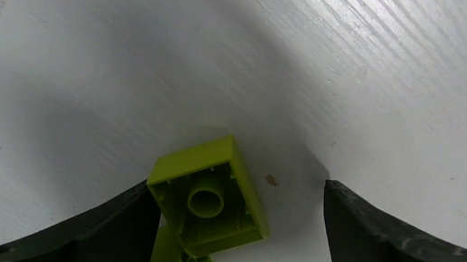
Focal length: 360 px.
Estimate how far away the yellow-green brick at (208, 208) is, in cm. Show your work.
Physical span ≈ 4.2 cm
Endpoints: (189, 149), (222, 249)
Apparent span = √((222 - 189)² + (249 - 149)²) = 105 px
Depth = focal length × physical span / apparent span = 360 × 4.2 / 105 = 14.4 cm
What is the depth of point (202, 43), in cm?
12.6
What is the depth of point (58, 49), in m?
0.126
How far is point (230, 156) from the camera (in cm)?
12.4
